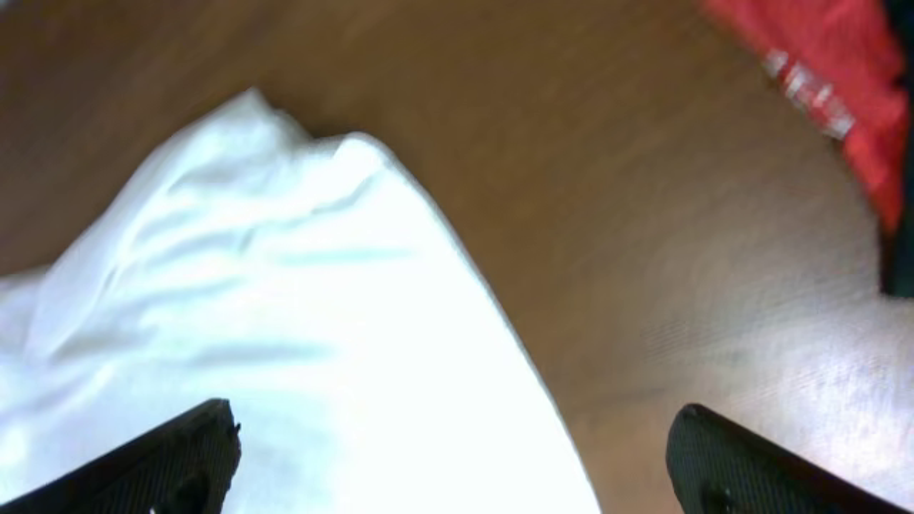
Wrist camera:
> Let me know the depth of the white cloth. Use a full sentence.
The white cloth sits 0.307 m from the camera.
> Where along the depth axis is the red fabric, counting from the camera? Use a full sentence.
In this image, the depth of the red fabric is roughly 0.221 m.
